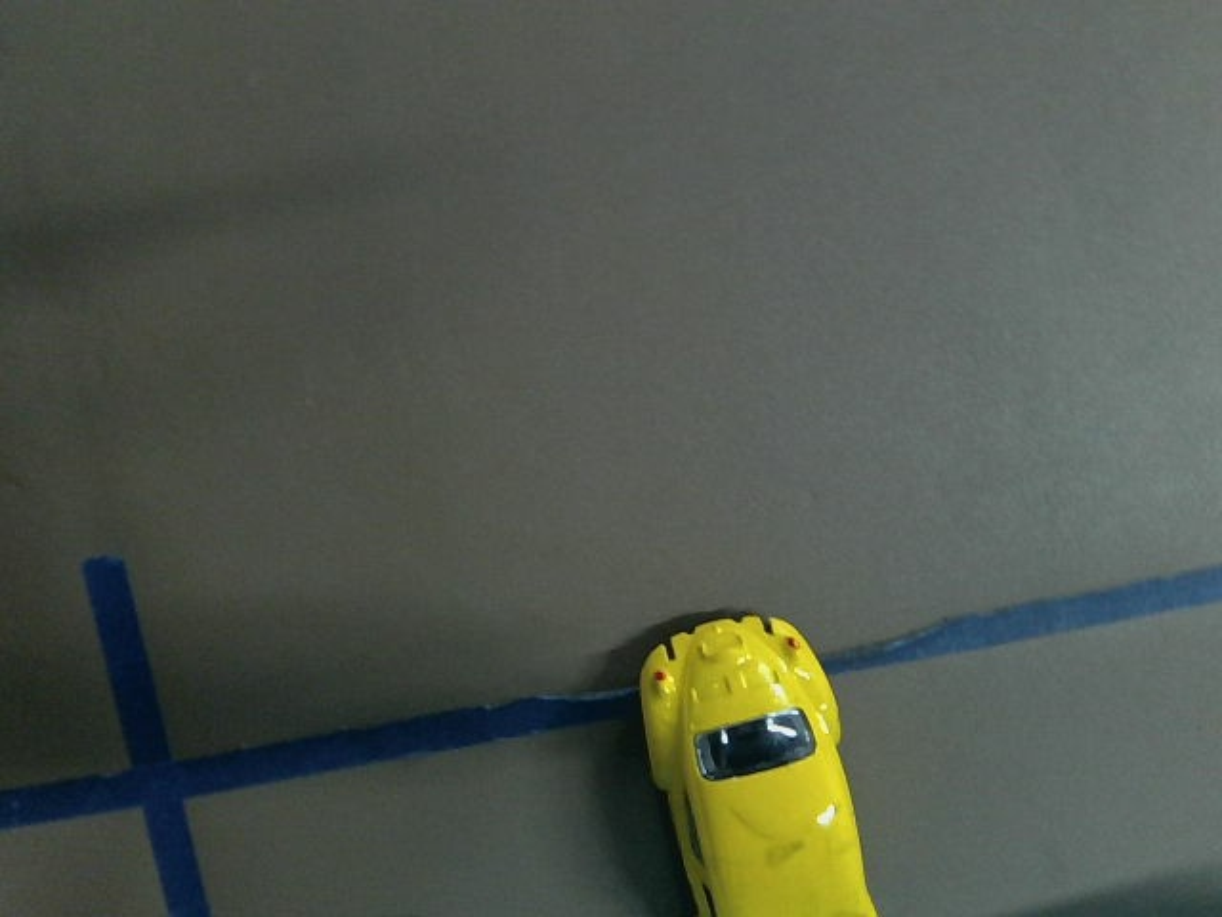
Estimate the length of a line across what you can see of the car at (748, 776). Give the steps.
Physical size ≈ 4.1 cm
Edge pixels: (664, 792), (839, 759)
Apparent size = √((839 − 664)² + (792 − 759)²) = 178 px
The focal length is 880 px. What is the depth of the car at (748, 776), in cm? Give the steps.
Distance from the camera = focal length × physical size / apparent size = 880 × 4.1 / 178 = 20.3 cm
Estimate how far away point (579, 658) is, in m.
0.224
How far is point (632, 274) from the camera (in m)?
0.216
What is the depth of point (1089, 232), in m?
0.224
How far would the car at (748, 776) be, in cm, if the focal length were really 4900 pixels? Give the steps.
Distance from the camera = focal length × physical size / apparent size = 4900 × 4.1 / 178 = 112.9 cm
